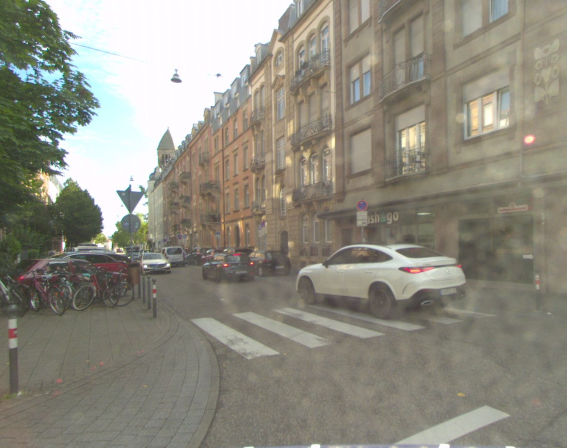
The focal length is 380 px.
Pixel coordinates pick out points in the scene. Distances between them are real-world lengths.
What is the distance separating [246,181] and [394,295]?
28.1 metres

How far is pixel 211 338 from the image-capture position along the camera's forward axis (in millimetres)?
7568

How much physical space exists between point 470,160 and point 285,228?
15.9 meters

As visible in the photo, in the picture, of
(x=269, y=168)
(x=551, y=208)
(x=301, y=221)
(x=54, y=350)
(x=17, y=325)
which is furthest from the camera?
(x=269, y=168)

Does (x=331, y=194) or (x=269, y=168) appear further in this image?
(x=269, y=168)

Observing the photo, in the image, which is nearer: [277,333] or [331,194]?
[277,333]

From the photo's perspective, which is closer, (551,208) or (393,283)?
(393,283)

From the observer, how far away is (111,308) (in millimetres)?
11062

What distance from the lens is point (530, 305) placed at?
9.04 m

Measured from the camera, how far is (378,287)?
7756 millimetres

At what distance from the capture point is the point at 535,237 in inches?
407

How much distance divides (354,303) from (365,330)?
125 cm

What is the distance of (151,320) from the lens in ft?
31.2

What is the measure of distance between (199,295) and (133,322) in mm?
5347

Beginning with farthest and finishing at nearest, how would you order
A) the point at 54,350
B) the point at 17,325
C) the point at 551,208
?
the point at 551,208 > the point at 17,325 > the point at 54,350

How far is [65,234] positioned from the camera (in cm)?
6700

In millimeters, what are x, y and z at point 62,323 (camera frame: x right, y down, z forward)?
(-5088, 2330, 9202)

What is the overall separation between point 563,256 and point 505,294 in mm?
1953

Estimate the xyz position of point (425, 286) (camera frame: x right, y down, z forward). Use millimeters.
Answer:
(2681, 1165, 6845)

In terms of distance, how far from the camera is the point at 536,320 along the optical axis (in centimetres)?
747

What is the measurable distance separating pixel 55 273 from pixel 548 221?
15078mm

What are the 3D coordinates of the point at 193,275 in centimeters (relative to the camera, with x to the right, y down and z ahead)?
(-566, 333, 2477)

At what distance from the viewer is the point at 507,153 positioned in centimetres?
1152
